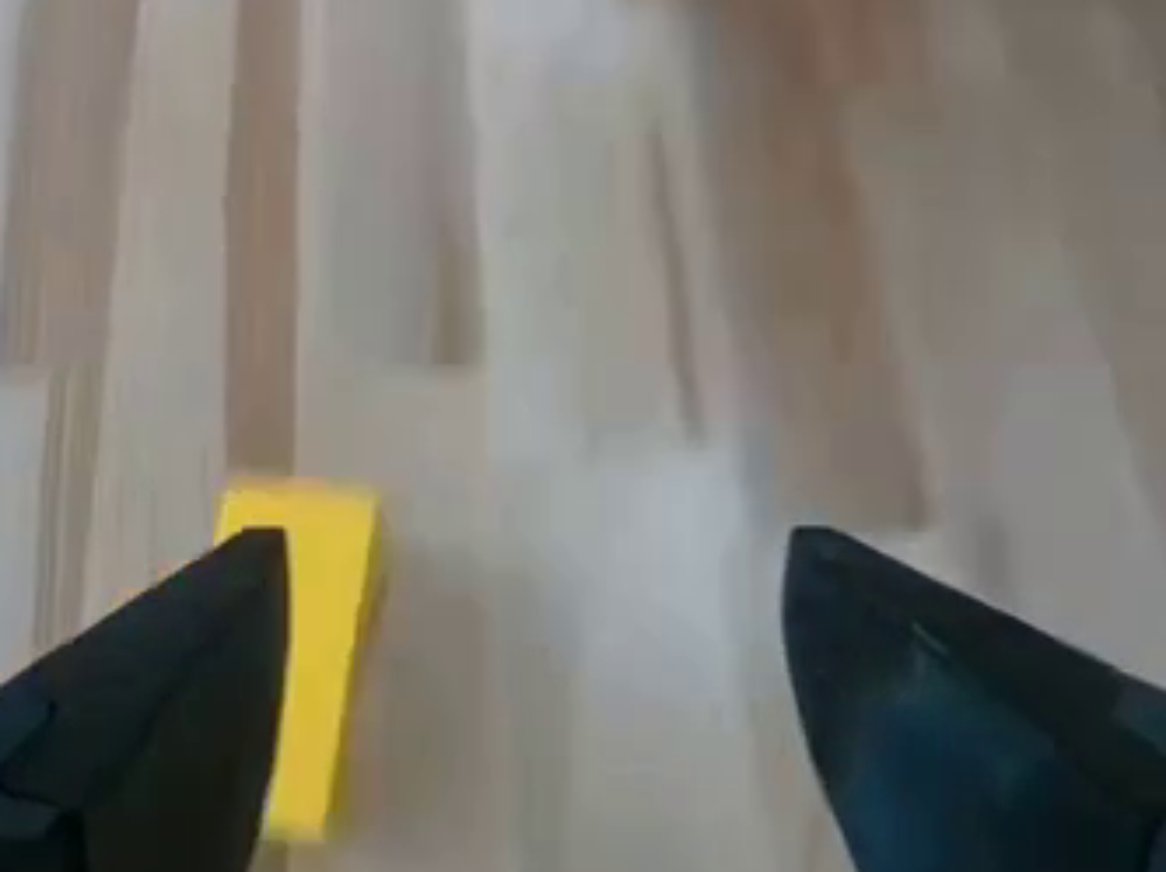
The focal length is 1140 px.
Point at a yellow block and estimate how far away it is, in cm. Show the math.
Location: (323, 516)
Edge pixels: (299, 481), (299, 842)
Apparent span = 842 - 481 = 361 px
Physical span: about 6.2 cm
Distance = focal length * physical span / apparent span = 1140 * 6.2 / 361 = 19.6 cm
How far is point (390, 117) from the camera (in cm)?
28.2
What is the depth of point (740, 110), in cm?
27.7
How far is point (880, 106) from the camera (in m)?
0.275
